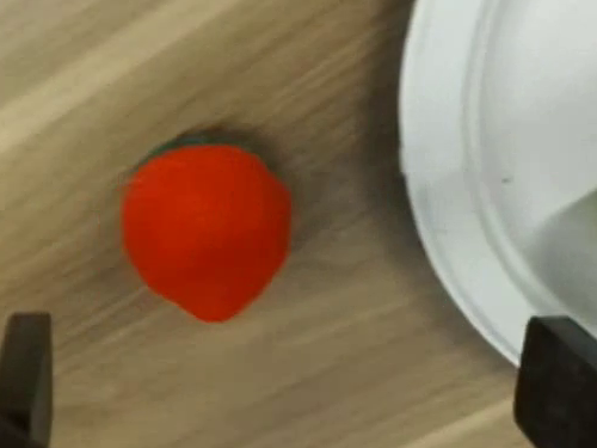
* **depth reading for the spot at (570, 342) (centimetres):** 15
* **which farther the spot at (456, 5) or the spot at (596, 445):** spot at (456, 5)
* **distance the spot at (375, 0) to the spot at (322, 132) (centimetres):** 4
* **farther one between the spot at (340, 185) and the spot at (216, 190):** spot at (340, 185)
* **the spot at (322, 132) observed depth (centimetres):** 26
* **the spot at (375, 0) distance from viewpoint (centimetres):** 24
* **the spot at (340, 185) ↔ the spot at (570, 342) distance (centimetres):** 12
